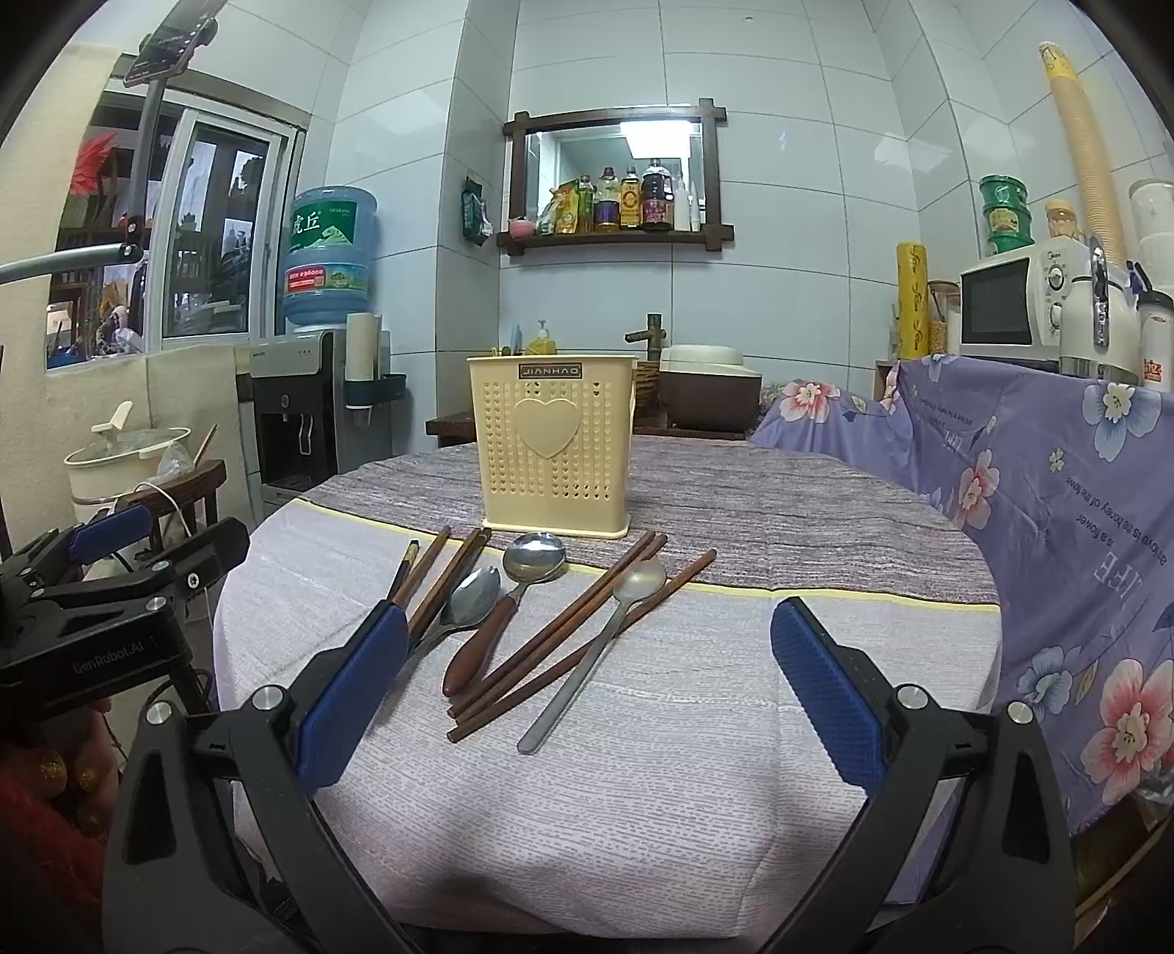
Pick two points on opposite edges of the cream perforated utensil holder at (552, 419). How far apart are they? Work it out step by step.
Actual size ≈ 13.1 cm
Edge pixels: (477, 443), (629, 447)
Apparent size = √((629 − 477)² + (447 − 443)²) = 152 px
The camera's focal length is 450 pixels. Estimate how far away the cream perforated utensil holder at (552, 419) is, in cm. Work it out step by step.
Depth = focal length × actual size ÷ apparent size = 450 × 13.1 ÷ 152 = 38.8 cm
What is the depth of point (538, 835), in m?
0.119
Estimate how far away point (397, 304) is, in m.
1.130
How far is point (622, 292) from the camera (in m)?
1.375
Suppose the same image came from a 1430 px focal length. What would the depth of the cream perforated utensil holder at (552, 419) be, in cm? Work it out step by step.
Depth = focal length × actual size ÷ apparent size = 1430 × 13.1 ÷ 152 = 123.2 cm
